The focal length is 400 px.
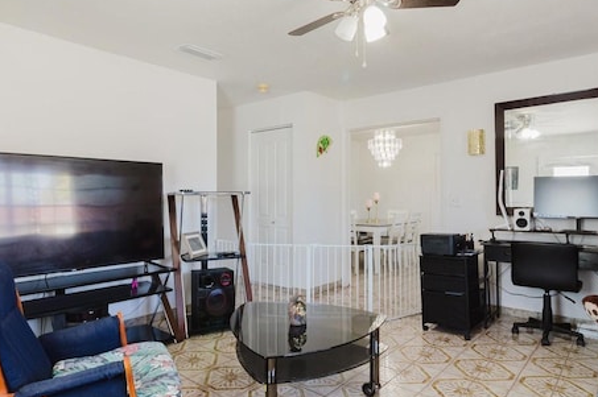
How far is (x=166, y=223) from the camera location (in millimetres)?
3887

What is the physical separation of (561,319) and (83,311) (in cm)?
420

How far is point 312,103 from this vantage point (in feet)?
16.7

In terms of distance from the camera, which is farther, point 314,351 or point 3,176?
point 3,176

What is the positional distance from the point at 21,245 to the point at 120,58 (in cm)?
188

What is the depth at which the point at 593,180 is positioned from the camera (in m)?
3.73

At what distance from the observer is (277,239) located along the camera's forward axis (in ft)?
17.5

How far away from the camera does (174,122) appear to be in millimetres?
4024

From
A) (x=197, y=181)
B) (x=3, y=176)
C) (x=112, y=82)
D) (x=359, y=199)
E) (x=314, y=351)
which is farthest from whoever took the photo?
(x=359, y=199)

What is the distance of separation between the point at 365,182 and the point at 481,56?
531 centimetres

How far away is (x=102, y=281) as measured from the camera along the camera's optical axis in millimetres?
2964

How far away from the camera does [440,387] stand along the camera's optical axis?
2.65 meters

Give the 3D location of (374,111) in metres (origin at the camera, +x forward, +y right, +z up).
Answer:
(5.29, 0.96, 1.13)

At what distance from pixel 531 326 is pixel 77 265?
3858mm

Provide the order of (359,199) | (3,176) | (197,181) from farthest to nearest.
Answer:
(359,199), (197,181), (3,176)

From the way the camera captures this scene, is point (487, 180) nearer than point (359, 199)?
Yes

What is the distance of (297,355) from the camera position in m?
2.09

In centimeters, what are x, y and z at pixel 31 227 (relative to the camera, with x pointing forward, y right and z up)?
(269, -187, -20)

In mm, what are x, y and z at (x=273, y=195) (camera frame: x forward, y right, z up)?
(5360, -348, 36)

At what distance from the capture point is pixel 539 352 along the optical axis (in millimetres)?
3291

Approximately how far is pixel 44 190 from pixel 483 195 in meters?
4.12

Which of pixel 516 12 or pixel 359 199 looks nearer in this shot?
pixel 516 12

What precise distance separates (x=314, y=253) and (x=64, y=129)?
3215 millimetres
